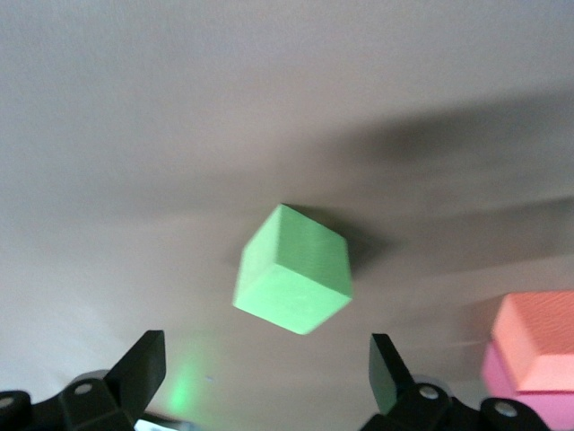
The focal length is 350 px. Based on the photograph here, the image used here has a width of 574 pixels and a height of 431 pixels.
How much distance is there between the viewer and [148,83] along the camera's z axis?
20.5 centimetres

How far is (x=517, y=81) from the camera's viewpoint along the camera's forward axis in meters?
0.192

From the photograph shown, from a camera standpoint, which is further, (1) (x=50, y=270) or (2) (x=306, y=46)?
(1) (x=50, y=270)

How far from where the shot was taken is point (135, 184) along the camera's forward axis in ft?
0.831

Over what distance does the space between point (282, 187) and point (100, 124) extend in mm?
126

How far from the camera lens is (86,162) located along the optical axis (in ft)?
0.798

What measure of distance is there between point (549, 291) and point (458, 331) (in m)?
0.089

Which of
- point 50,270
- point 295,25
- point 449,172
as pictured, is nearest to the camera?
point 295,25

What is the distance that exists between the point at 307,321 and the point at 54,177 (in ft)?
0.699

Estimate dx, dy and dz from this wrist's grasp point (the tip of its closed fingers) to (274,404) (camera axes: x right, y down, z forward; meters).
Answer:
(-0.011, 0.199, 0.323)

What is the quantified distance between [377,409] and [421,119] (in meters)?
0.422

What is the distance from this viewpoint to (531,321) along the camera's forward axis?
286mm

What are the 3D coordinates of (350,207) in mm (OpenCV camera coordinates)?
(44, -8, 256)

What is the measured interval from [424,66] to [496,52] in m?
0.037

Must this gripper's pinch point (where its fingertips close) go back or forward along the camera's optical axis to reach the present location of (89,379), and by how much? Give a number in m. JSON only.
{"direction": "back", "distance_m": 0.056}

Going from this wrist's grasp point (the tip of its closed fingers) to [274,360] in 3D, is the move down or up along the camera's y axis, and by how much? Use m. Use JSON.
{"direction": "down", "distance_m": 0.103}

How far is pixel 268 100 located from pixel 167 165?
87 millimetres

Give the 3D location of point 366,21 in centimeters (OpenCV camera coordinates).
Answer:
(3.9, -10.2, 17.8)

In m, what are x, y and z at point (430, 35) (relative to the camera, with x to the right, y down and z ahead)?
(0.073, -0.096, 0.180)

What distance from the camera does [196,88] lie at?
0.205m

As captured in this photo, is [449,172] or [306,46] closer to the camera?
[306,46]

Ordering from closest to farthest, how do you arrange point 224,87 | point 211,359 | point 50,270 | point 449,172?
point 224,87 → point 449,172 → point 50,270 → point 211,359

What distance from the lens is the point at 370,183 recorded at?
0.791ft

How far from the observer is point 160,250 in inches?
11.72

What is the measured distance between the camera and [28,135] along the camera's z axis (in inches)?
9.13

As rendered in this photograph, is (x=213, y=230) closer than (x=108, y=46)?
No

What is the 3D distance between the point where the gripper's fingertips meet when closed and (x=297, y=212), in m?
0.119
